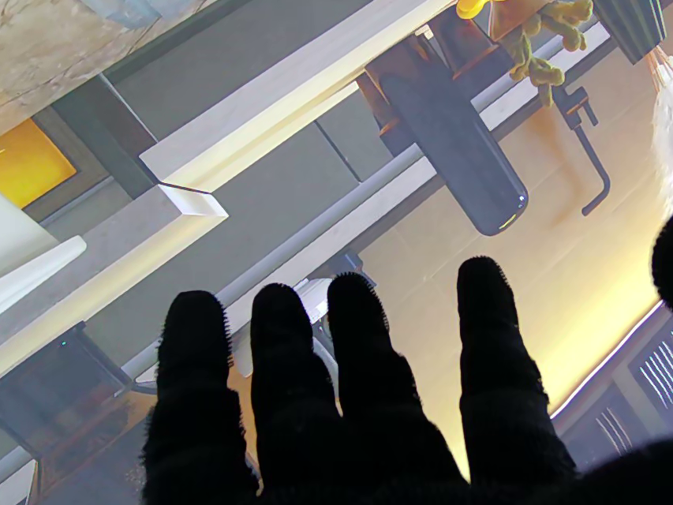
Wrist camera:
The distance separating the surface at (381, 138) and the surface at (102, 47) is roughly 27.4cm.
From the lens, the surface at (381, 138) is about 49.1cm away.
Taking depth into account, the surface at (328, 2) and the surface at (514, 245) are 36.0cm apart.
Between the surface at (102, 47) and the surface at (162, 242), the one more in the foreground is the surface at (102, 47).
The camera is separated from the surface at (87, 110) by 45.4cm.
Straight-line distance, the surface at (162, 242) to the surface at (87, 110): 14.5cm.
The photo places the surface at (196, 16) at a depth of 46.0cm.
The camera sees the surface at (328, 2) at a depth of 47.5cm.
